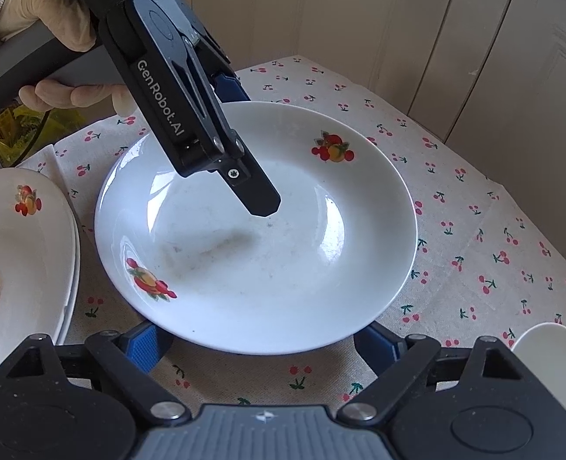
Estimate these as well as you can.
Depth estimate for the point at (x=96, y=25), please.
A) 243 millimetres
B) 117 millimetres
B
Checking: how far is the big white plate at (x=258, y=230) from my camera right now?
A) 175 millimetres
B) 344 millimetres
A
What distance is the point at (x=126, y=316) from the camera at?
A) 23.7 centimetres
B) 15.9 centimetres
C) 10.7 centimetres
B
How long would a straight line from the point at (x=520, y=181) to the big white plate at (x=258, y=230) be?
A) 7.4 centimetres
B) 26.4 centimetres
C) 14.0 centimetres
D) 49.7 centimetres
D
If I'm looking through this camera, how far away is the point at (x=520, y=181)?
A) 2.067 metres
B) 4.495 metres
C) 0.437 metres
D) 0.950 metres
C
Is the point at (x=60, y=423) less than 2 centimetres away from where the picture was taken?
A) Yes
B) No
B
